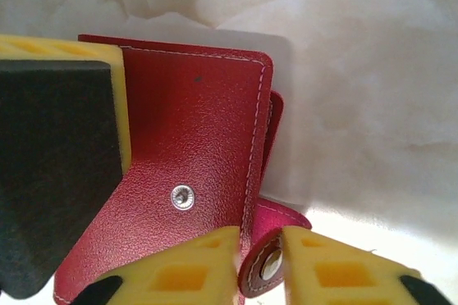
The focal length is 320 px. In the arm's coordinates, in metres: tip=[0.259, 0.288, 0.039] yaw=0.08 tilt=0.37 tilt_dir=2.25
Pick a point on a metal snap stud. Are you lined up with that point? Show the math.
Metal snap stud: at (183, 197)
Spot straight below the gripper: (261, 241)
Error right in the picture ≈ -0.032 m
Error up in the picture ≈ 0.005 m
Picture right, in the arm's axes = (cos(yaw), sin(yaw)) = (cos(0.08), sin(0.08)) = (0.997, 0.080)
Picture up, in the arm's axes = (-sin(yaw), cos(yaw)) = (-0.080, 0.997)
Move = error right × picture right + error up × picture up = -0.032 × (0.997, 0.080) + 0.005 × (-0.080, 0.997) = (-0.032, 0.002) m
Goal = tip + move = (0.259, 0.288) + (-0.032, 0.002) = (0.227, 0.290) m
Length of the move = √((-0.032)² + 0.002²) = 0.032 m
Lined up (within 0.02 m)? 0.032 ≥ 0.02, so no
